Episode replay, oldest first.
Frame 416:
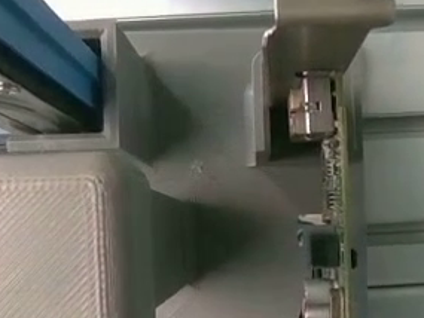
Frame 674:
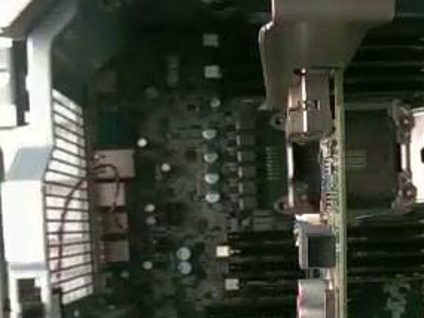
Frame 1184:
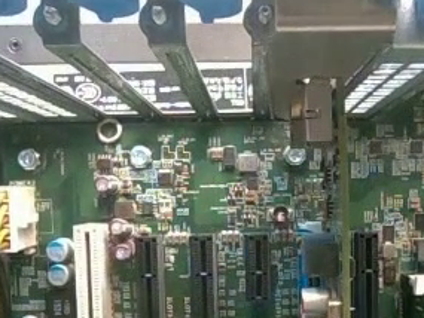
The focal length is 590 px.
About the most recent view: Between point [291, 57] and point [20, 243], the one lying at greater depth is point [20, 243].
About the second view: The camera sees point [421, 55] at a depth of 38.7 centimeters.
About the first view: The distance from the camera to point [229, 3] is 23.1 centimeters.
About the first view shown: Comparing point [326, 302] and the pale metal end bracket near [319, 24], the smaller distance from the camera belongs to the pale metal end bracket near [319, 24].
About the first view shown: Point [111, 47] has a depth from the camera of 18.5 centimeters.
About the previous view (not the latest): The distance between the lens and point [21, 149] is 26.5 centimeters.
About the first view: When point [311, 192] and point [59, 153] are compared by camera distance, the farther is point [311, 192].
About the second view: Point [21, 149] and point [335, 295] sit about 17.2 centimeters from each other.
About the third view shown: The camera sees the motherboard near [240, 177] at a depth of 22.8 centimeters.
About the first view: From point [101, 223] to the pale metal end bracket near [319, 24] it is 4.8 centimeters.
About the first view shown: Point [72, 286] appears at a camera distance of 7.4 centimeters.
